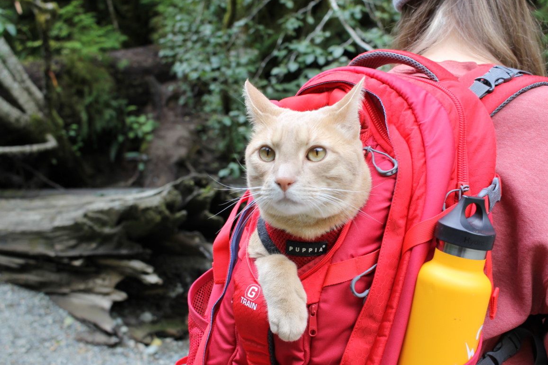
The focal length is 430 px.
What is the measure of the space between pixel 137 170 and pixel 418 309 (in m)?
5.97

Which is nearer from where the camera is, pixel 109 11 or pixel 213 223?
pixel 213 223

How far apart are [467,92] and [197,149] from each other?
5301 millimetres

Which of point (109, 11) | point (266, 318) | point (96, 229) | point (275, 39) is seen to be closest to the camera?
point (266, 318)

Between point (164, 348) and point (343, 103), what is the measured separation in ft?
10.1

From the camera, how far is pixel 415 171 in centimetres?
107

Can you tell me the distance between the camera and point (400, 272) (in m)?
1.02

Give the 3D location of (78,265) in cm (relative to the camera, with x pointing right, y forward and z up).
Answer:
(-162, 363, -69)

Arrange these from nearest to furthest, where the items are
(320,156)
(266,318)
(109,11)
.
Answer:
1. (266,318)
2. (320,156)
3. (109,11)

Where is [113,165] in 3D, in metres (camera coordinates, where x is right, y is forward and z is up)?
(-2.43, 6.66, 0.26)

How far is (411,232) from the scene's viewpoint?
103 centimetres

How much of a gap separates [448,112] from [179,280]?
3.24 m

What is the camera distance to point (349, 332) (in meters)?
1.06

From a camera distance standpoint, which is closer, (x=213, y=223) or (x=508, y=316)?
(x=508, y=316)

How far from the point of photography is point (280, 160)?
52.5 inches

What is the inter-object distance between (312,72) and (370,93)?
266cm

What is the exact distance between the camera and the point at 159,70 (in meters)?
6.77

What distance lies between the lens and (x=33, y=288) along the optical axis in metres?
3.92

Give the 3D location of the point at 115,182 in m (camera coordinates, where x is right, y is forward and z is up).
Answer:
(-2.36, 6.52, 0.00)

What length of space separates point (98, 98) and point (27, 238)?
3005 mm

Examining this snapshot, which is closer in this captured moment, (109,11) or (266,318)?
(266,318)

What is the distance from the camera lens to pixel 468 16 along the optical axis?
1.44 m

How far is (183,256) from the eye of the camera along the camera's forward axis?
392cm
